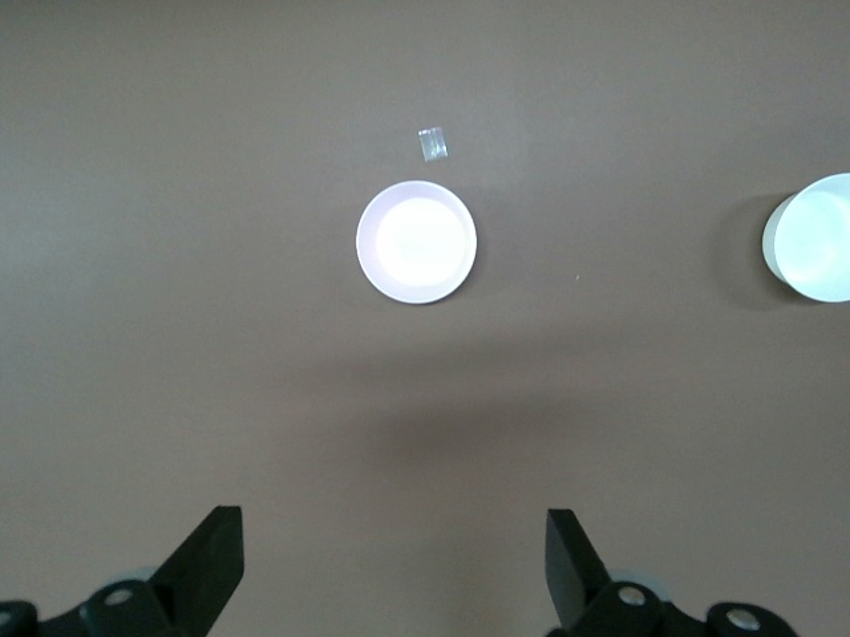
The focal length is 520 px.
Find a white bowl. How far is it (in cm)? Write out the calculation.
Location: (810, 239)
Edge pixels: (805, 187), (805, 296)
Apparent size = 296 - 187 = 109 px
True size ≈ 10.9 cm
Depth = focal length × true size / apparent size = 520 × 10.9 / 109 = 52.0 cm
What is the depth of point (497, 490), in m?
0.587
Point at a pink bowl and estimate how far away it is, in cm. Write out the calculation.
Location: (415, 244)
Edge pixels: (415, 181), (415, 304)
Apparent size = 304 - 181 = 123 px
True size ≈ 12.6 cm
Depth = focal length × true size / apparent size = 520 × 12.6 / 123 = 53.3 cm
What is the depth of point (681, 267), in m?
0.533
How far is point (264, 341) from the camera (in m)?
0.577
